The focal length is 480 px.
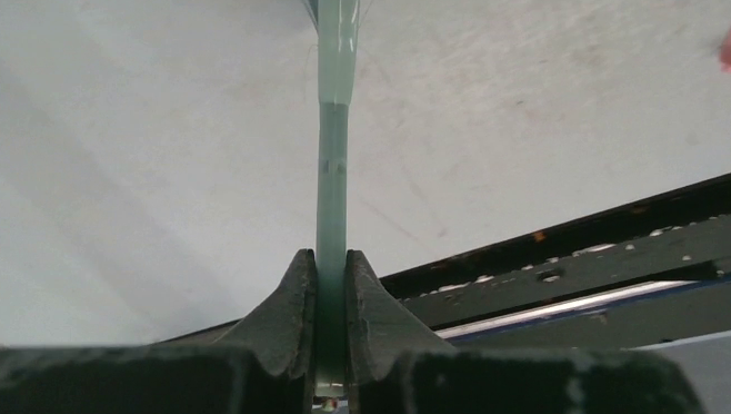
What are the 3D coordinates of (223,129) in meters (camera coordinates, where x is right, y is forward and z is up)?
(-0.084, 0.278, 0.046)

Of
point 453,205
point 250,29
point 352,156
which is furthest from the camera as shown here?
point 453,205

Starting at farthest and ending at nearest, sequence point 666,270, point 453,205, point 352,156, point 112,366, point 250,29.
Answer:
point 666,270 > point 453,205 > point 352,156 > point 250,29 > point 112,366

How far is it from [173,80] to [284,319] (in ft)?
0.703

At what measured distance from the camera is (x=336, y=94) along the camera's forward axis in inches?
4.90

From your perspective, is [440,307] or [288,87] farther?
[440,307]

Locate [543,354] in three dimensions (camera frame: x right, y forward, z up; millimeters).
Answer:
(13, 36, -11)

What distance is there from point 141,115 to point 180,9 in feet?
0.238

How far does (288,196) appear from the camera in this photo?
12.16 inches

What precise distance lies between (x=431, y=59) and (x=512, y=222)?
12.5cm

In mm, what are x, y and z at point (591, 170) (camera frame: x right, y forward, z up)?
(131, 283, 21)

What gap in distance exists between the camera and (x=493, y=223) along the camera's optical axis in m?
0.313

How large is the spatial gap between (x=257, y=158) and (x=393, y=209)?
0.304ft

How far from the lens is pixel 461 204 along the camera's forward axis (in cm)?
30.5

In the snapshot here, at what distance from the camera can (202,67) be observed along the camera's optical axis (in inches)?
9.94

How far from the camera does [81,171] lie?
1.000 ft

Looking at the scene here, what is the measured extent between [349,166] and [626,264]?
19.8 cm

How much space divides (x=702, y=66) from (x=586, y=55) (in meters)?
0.057

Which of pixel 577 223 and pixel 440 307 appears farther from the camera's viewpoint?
pixel 440 307

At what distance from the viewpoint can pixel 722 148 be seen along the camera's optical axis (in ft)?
0.881

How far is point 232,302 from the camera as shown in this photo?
15.21 inches

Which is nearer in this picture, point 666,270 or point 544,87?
point 544,87

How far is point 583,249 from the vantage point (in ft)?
1.059
